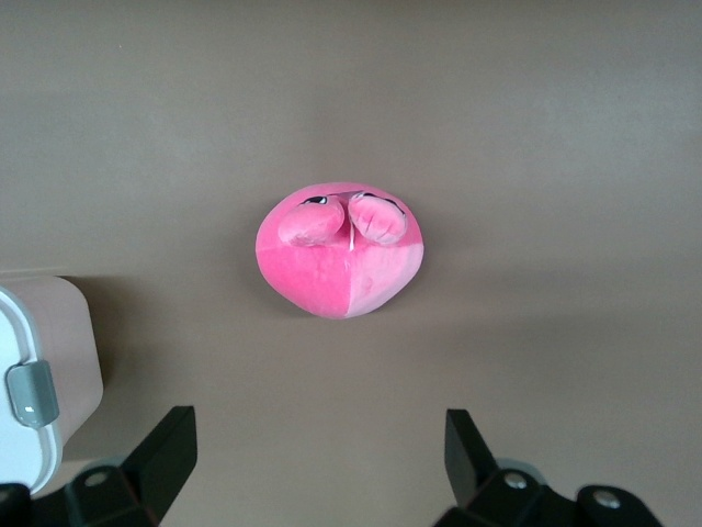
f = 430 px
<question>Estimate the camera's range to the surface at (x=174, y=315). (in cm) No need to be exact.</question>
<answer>The camera is 56 centimetres from the surface at (x=174, y=315).</answer>
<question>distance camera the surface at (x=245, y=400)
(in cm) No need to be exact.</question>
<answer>The surface at (x=245, y=400) sits about 58 centimetres away.</answer>
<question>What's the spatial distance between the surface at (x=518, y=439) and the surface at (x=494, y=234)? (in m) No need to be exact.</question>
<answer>Somewhere around 0.30 metres.</answer>
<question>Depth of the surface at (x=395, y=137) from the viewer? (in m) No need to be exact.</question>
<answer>Around 0.53 metres.</answer>
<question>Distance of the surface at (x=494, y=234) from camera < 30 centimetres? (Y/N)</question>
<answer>N.</answer>
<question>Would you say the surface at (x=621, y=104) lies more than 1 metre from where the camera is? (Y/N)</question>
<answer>N.</answer>
